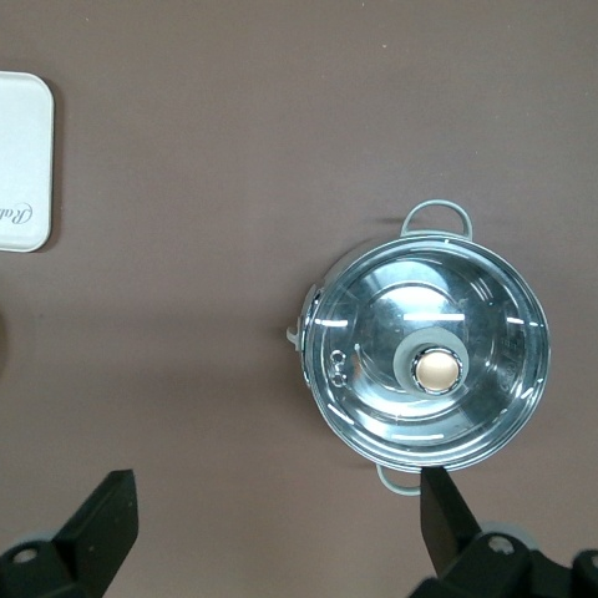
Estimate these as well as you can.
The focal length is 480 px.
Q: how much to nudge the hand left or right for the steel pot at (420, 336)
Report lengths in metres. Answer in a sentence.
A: The left/right displacement of the steel pot at (420, 336) relative to the tool tip is 0.114 m right.
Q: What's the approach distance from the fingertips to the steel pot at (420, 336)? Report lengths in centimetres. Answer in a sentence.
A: The approach-axis offset between the TCP and the steel pot at (420, 336) is 27.8 cm.
